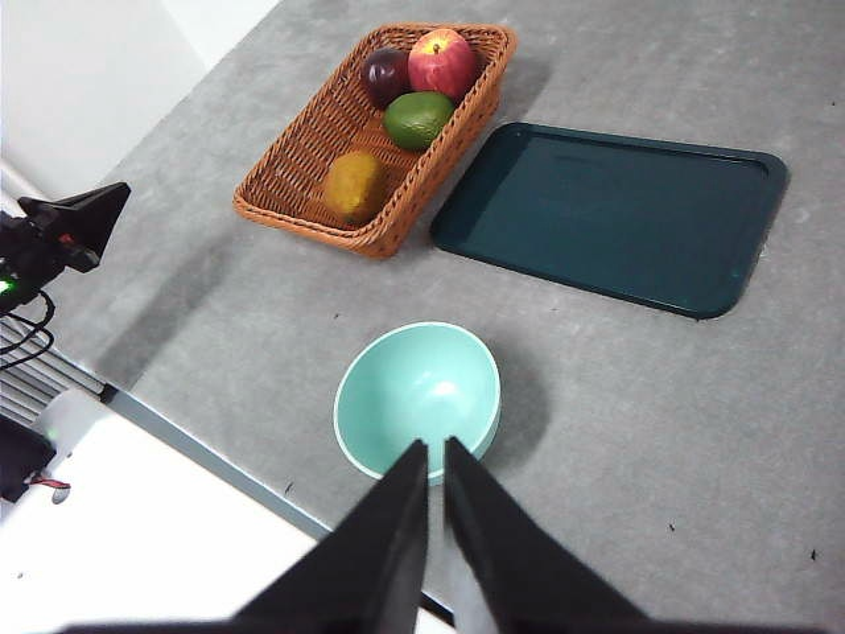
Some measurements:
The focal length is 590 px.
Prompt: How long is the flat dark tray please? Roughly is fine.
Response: close to 0.27 metres

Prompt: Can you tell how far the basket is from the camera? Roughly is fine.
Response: I'd say 0.63 metres.

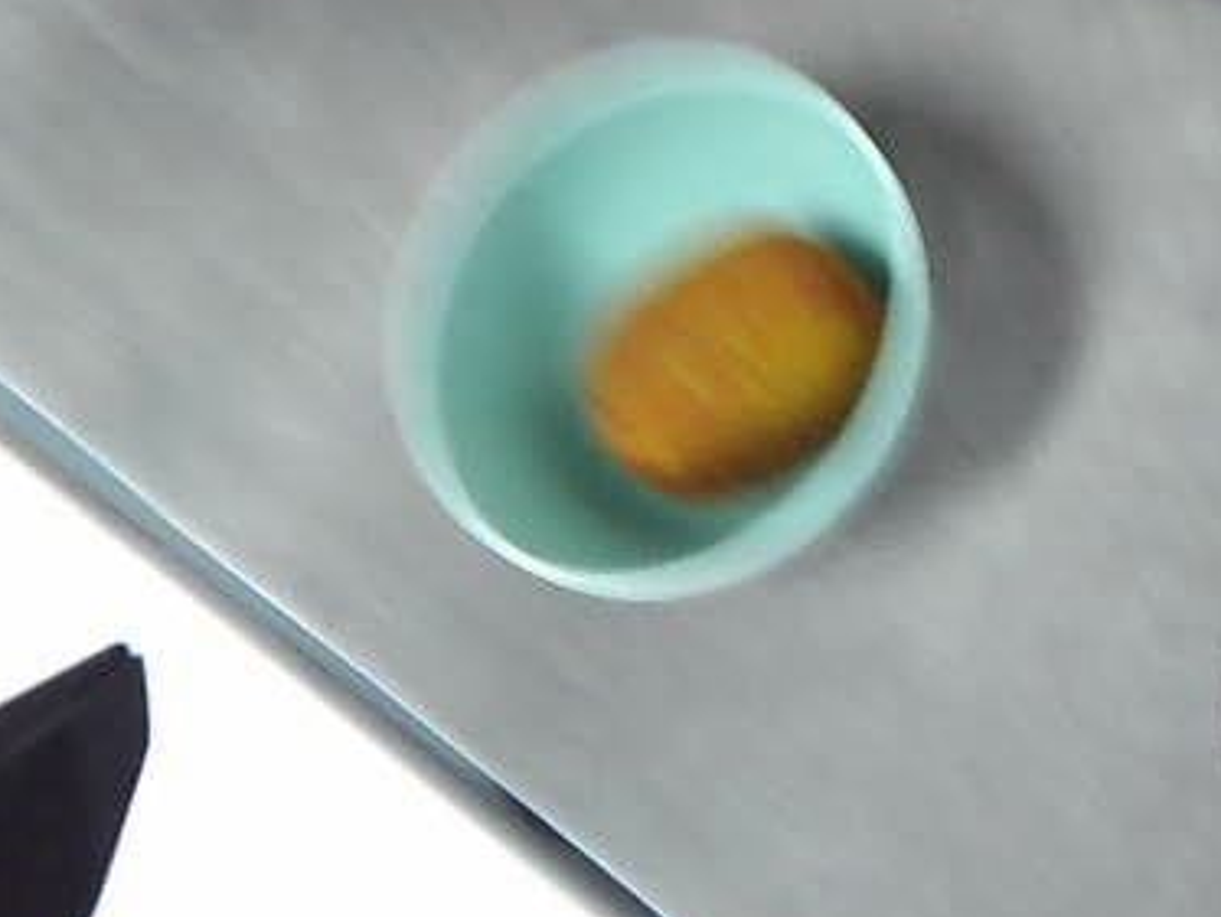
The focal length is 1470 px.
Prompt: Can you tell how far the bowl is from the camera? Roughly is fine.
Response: I'd say 0.35 metres.

